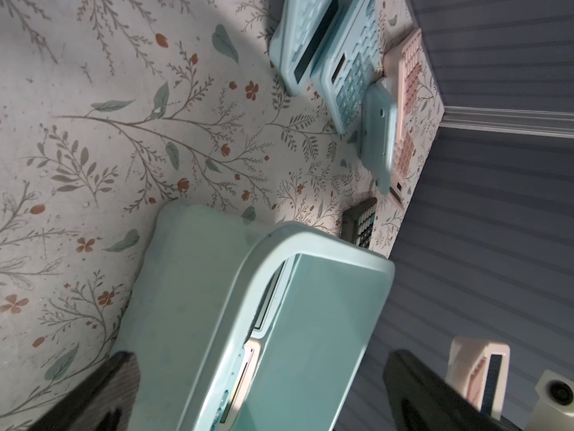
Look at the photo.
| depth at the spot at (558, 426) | 28.4 centimetres |
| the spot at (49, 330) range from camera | 18.0 centimetres |
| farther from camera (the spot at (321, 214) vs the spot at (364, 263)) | the spot at (321, 214) |
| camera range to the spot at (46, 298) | 17.3 centimetres |
